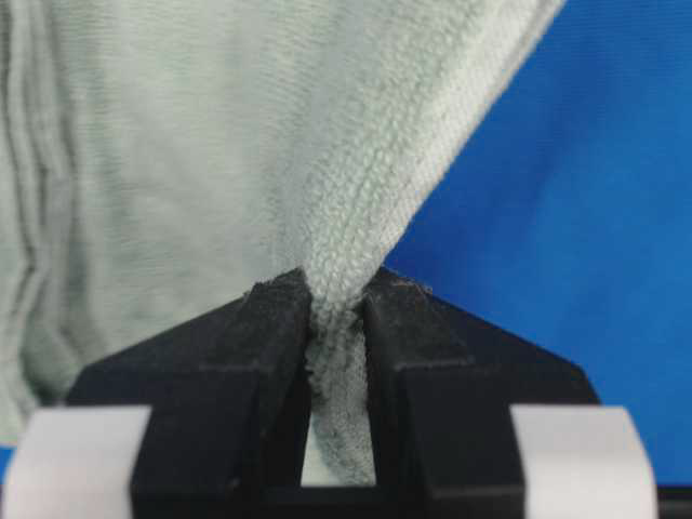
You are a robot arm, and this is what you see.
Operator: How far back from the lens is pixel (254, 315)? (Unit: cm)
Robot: I'd estimate 11.7cm.
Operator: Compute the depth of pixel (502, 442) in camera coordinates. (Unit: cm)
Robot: Roughly 7.7cm from the viewpoint.
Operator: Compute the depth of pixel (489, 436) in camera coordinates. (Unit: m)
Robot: 0.078m.
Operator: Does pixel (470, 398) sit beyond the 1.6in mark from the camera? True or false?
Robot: True
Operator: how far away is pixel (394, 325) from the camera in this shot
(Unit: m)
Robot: It's 0.112m away.
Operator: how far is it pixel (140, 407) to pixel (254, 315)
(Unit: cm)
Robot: That's roughly 3.6cm.
